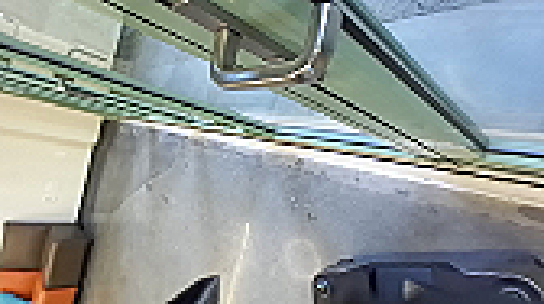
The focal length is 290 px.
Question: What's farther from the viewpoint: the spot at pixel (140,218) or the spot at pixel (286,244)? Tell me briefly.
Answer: The spot at pixel (140,218), by depth.

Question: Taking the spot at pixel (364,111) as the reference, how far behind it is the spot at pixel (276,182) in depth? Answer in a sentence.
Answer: My estimate is 107 cm.

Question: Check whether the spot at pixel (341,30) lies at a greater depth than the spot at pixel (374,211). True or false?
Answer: False.

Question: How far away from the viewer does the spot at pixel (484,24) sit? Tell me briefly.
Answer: 107 cm from the camera.

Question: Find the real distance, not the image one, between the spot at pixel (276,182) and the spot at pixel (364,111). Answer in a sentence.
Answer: It comes to 111 cm.

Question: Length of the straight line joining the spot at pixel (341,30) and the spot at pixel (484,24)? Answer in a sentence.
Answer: They're about 112 cm apart.

